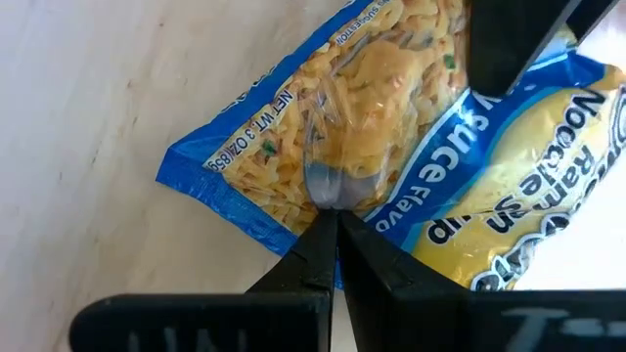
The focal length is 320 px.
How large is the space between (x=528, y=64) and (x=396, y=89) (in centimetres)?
3.8

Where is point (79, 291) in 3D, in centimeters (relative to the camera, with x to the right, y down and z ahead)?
(-6.6, 3.3, 9.0)

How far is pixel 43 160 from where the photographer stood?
9.0cm

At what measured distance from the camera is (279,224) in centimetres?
9.8

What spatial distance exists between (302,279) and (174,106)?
7.3 centimetres

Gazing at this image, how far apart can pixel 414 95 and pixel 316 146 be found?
0.03 m

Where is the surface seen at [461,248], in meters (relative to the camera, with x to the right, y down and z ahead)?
(0.045, 0.023, 0.096)

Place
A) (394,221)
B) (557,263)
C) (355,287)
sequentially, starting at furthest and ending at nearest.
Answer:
(557,263)
(394,221)
(355,287)

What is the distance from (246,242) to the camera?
10.3cm

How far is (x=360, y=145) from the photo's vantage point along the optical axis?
0.09 metres

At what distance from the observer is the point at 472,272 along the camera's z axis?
95 millimetres

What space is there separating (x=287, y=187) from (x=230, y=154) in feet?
0.06

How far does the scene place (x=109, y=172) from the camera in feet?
0.31

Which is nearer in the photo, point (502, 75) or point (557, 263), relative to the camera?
point (502, 75)

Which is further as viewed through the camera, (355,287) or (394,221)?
(394,221)

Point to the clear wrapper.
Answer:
[328, 186]

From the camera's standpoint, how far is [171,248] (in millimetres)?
97

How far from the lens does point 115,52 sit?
9.9 centimetres
